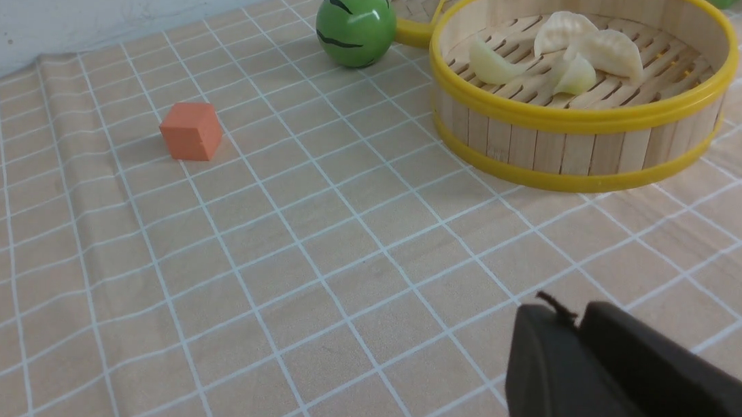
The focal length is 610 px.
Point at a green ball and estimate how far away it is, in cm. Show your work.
Position in the image: (357, 21)
Edges: (315, 25), (396, 25)
Apparent size = 396 - 315 = 81 px
Real size: about 7.5 cm
Distance = focal length * real size / apparent size = 610 * 7.5 / 81 = 56.5 cm
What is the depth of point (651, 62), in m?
0.495
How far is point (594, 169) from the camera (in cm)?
42.1
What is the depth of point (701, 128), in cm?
41.8
